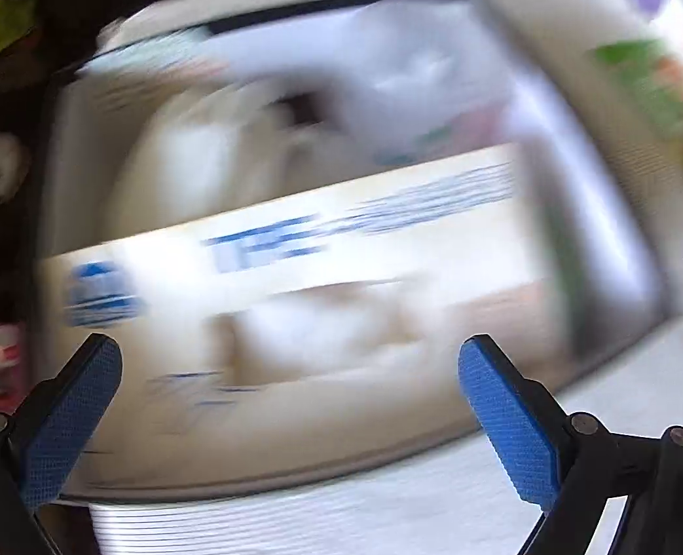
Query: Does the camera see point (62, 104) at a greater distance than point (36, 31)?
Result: No
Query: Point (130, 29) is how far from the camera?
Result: 382 mm
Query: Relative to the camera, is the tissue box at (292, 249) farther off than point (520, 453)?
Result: Yes
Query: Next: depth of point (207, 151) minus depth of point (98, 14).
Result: -490 mm
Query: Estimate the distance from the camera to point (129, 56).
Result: 238 mm
